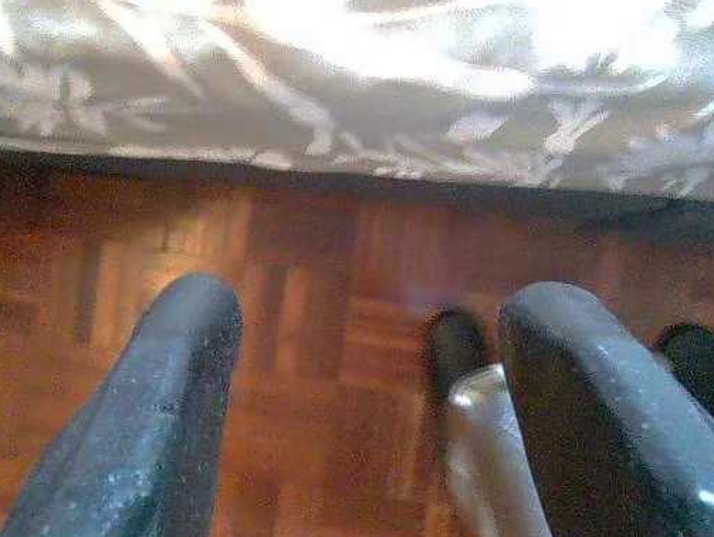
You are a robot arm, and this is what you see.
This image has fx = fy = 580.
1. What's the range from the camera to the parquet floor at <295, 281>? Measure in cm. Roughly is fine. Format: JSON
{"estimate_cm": 67}
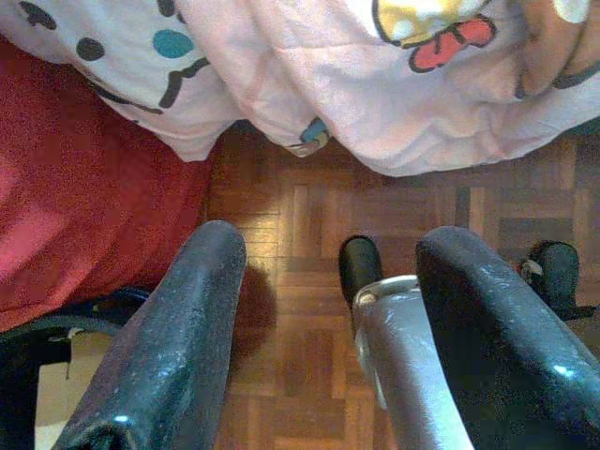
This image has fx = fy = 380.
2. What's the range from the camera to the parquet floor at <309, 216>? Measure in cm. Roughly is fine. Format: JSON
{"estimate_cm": 65}
